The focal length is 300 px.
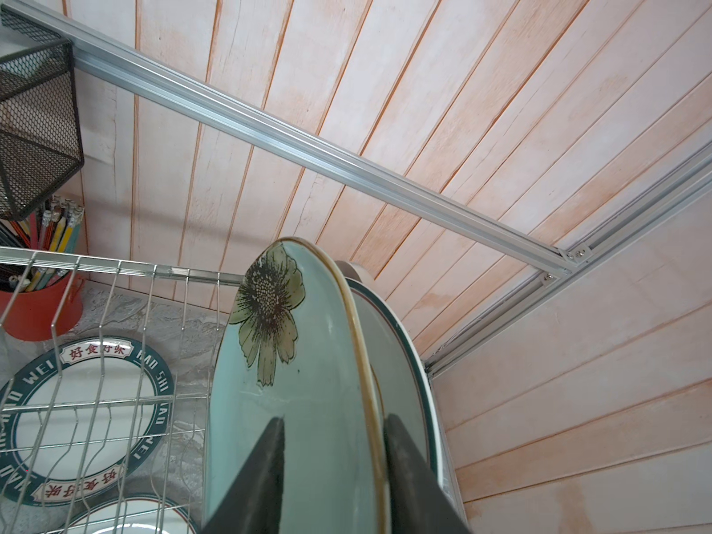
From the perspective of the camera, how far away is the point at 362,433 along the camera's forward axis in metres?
0.097

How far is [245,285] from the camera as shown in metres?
0.197

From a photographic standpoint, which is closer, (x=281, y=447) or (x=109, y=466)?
(x=281, y=447)

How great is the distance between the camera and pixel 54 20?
26.3 centimetres

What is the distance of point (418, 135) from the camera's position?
40.9 cm

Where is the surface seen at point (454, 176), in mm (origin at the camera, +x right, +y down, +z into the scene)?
(143, -126, 455)

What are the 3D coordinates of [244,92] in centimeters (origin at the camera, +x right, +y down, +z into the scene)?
(-13.6, -19.9, 35.0)

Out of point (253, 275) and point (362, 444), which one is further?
point (253, 275)

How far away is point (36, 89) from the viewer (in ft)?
0.796

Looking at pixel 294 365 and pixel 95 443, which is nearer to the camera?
pixel 294 365

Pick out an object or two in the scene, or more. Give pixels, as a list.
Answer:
- white green-rimmed plate (407, 370)

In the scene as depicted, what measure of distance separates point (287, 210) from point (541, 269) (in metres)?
0.447

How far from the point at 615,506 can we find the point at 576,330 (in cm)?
23.2

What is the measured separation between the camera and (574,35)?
34.9 centimetres

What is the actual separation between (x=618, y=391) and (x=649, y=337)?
0.288 feet

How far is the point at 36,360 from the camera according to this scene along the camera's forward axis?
0.374 meters

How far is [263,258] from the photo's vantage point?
0.603ft

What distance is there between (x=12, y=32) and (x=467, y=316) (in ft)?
2.539
